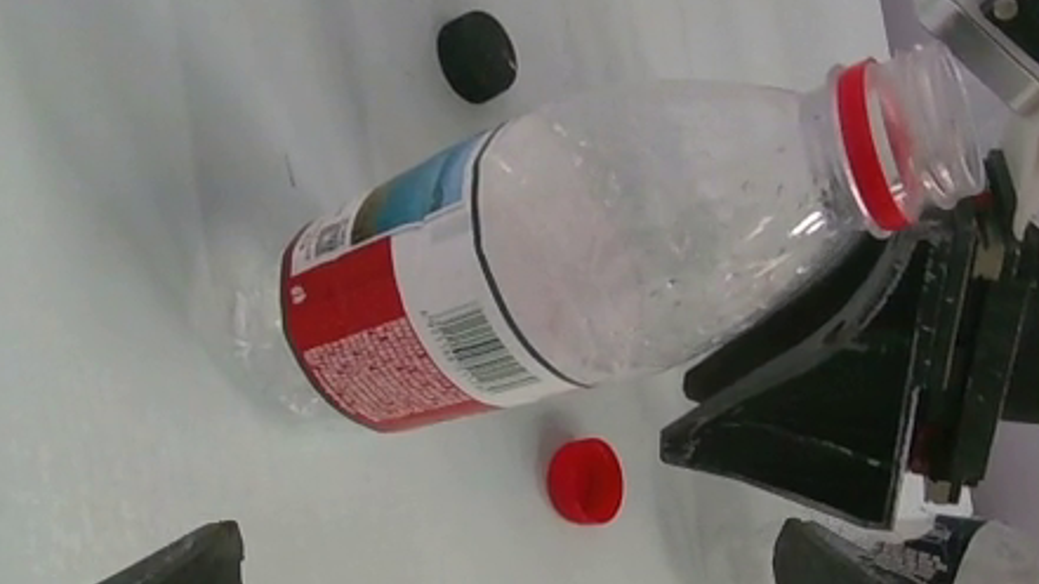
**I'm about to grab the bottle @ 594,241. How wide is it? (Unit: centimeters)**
About 6.0 centimeters, judging by the image.

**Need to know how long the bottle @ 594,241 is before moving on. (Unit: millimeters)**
Probably 181 millimeters.

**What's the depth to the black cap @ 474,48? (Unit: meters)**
Depth: 0.319 meters.

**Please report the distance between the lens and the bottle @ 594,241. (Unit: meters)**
Roughly 0.185 meters from the viewpoint.

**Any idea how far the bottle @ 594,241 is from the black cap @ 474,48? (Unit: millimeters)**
Just about 167 millimeters.

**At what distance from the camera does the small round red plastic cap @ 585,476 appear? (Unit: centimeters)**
I'd estimate 34.7 centimeters.

